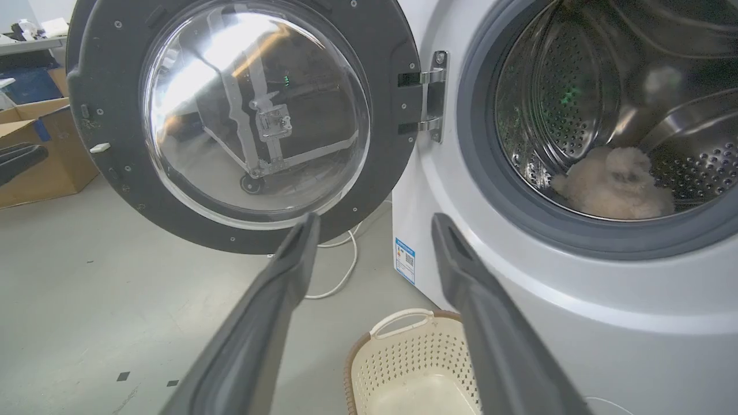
Question: Could you work out the distance between the surface at <361, 126> and the surface at <278, 313>? Use a full sentence.
Answer: The real-world distance between the surface at <361, 126> and the surface at <278, 313> is approximately 31.2 centimeters.

Question: Compute the norm of the vector from the surface at <123, 231> to the surface at <167, 278>. Use a full sentence.
Answer: The segment joining the surface at <123, 231> and the surface at <167, 278> has a length of 41.9 centimeters.

Question: From the camera, how far is the surface at <397, 53>? Use a full sentence.
Answer: The depth of the surface at <397, 53> is 39.1 centimeters.

Question: I need to know which is nearer the camera, the surface at <167, 278> or the surface at <407, 226>. Use a full sentence.
Answer: Comparing how far the surface at <167, 278> and the surface at <407, 226> are from the camera, the nearer is the surface at <407, 226>.

Question: How much distance separates the camera from the surface at <278, 313>? Use a full sentence.
Answer: From the lens, the surface at <278, 313> is about 7.3 centimeters away.

Question: distance the surface at <397, 53> and the surface at <407, 226>
Use a full sentence.
Answer: The surface at <407, 226> lies at a distance from the surface at <397, 53> of about 35.9 centimeters.

Question: What's the depth to the surface at <123, 231>? Use a full sentence.
Answer: The estimated depth of the surface at <123, 231> from the camera is 105.1 centimeters.

